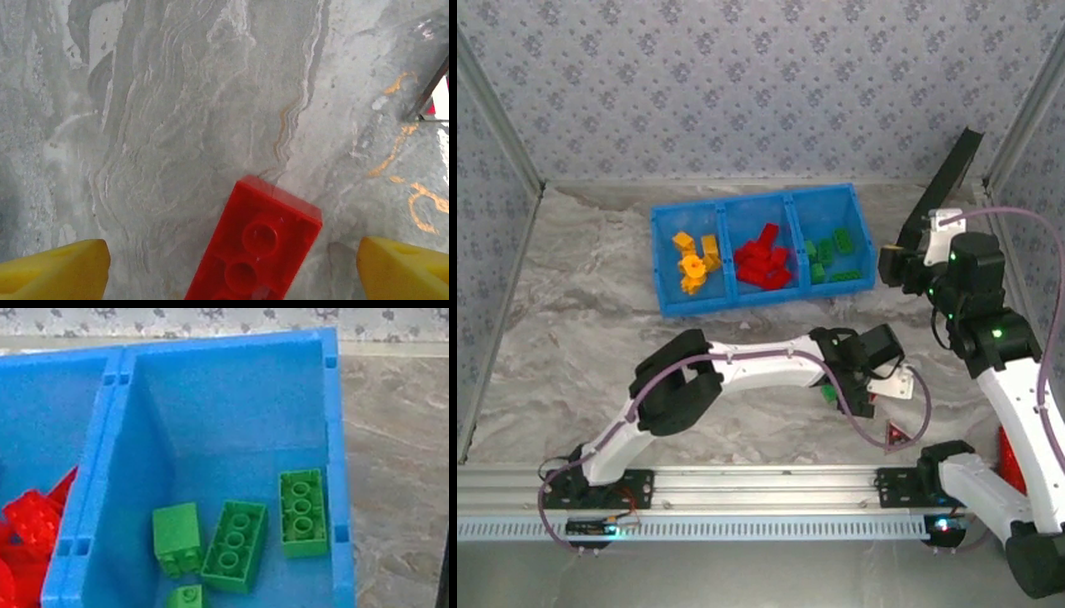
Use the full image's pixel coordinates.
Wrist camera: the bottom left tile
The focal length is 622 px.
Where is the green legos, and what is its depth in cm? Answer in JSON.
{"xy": [237, 543], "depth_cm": 44.4}
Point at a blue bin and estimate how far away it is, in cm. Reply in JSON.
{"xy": [226, 399], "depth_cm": 47.0}
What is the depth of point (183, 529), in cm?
43.6
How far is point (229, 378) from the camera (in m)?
0.456
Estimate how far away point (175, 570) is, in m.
0.434
